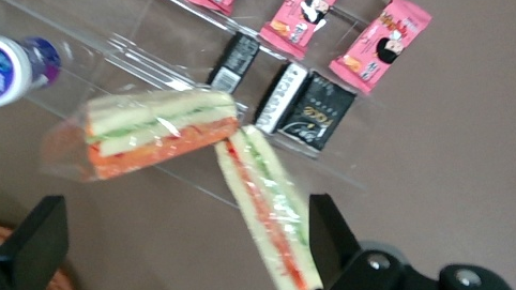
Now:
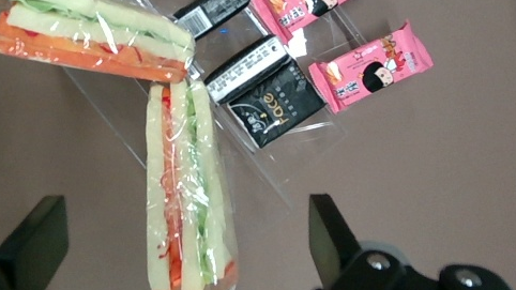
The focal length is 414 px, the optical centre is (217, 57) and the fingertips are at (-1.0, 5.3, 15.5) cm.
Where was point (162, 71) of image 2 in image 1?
[219, 131]
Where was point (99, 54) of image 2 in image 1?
[169, 144]
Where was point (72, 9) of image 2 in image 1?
[138, 123]
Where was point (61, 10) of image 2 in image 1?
[132, 128]
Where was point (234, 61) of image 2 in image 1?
[269, 95]
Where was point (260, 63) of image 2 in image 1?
[290, 89]
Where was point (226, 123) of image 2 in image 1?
[284, 146]
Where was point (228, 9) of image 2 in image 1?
[246, 58]
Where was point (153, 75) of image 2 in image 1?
[214, 138]
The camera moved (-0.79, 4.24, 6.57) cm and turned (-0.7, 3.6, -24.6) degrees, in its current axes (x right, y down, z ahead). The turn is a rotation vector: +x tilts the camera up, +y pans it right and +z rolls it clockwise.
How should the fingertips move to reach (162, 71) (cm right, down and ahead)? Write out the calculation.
Match in image 1: (219, 131)
Lens distortion: small
Without the rotation = (219, 131) rotated by (0.7, -3.6, 24.6) degrees = (164, 115)
Shift in y = 115 - 71 = 44 px
Pixels from centre = 115 - 57 = 58 px
Depth = (focal length · move down - pixels from centre · move ahead) / shift = (414 · 4.24 - 58 · 6.57) / 44 = (1755.36 - 381.06) / 44 = 1374.3 / 44 = 31.2 cm
Right of the camera = (x - centre x) · depth / focal length = (162 - 217) · 31.2 / 414 = -4.1 cm
Down from the camera = (y - centre y) · depth / focal length = (71 - 57) · 31.2 / 414 = 1.1 cm
From the fingertips = (right, down, depth) - fingertips = (-4.1, 1.1, 31.2) - (-1.0, 5.3, 15.5) = (-3.1, -4.2, 15.7) cm
Is that point where the fingertips would close? no
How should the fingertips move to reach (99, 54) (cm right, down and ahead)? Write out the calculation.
Match in image 1: (169, 144)
Lens distortion: small
Without the rotation = (169, 144) rotated by (0.7, -3.6, 24.6) degrees = (112, 106)
Shift in y = 106 - 54 = 52 px
Pixels from centre = 106 - 57 = 49 px
Depth = (focal length · move down - pixels from centre · move ahead) / shift = (414 · 4.24 - 49 · 6.57) / 52 = (1755.36 - 321.93) / 52 = 1433.43 / 52 = 27.6 cm
Right of the camera = (x - centre x) · depth / focal length = (99 - 217) · 27.6 / 414 = -7.9 cm
Down from the camera = (y - centre y) · depth / focal length = (54 - 57) · 27.6 / 414 = -0.2 cm
From the fingertips = (right, down, depth) - fingertips = (-7.9, -0.2, 27.6) - (-1.0, 5.3, 15.5) = (-6.9, -5.5, 12.1) cm
Is that point where the fingertips would close? no
